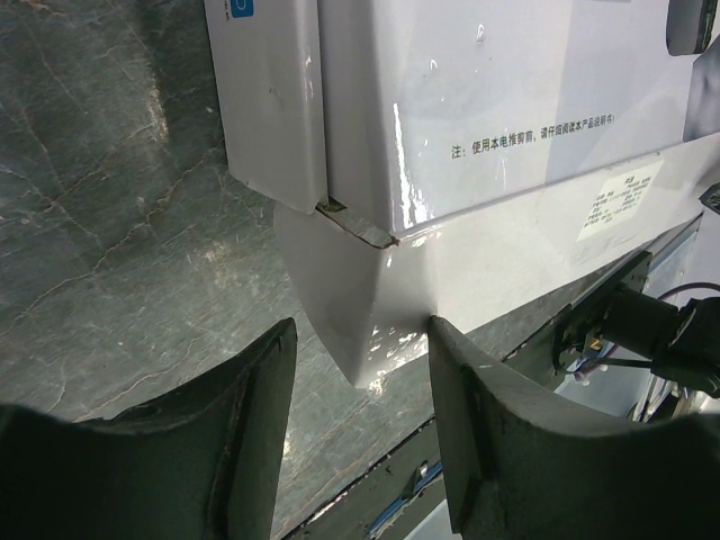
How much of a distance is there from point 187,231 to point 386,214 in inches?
3.57

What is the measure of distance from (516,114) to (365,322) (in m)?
0.074

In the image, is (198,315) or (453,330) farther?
(198,315)

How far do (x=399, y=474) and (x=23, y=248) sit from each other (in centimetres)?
29.2

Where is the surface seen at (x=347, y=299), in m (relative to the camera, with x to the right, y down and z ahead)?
(-0.006, 0.008, 0.132)

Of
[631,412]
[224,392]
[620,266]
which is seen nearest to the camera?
[224,392]

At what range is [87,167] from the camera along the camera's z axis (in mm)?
137

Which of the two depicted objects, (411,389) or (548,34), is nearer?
(548,34)

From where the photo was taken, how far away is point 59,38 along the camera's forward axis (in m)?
0.122

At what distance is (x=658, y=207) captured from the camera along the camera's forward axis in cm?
21.9

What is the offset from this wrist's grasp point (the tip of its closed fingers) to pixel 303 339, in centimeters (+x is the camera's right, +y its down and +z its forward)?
(-3.0, 1.6, 7.5)

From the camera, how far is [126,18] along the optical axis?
13.0 centimetres

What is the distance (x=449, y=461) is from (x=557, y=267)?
10.7cm

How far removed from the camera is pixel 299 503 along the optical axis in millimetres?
272

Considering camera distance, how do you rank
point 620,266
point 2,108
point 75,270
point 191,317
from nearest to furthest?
1. point 2,108
2. point 75,270
3. point 191,317
4. point 620,266

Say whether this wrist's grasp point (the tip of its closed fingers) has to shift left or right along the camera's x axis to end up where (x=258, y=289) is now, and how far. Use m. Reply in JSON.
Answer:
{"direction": "left", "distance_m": 0.046}

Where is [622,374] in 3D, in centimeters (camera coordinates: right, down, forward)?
(40.2, 16.1, 68.6)

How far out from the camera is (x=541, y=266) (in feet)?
0.568

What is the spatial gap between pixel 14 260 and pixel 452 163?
134 millimetres

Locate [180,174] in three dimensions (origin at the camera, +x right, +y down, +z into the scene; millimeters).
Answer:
(-66, -34, 156)

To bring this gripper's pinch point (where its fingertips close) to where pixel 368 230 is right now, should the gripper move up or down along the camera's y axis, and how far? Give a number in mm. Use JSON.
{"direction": "up", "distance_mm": 30}

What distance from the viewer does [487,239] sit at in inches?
5.43

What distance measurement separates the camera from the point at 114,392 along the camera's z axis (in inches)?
6.67

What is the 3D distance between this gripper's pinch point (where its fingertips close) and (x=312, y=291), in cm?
2.0

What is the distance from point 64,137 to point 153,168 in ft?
0.087

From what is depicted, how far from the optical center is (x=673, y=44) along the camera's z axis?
0.560ft

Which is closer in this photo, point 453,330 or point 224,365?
point 224,365
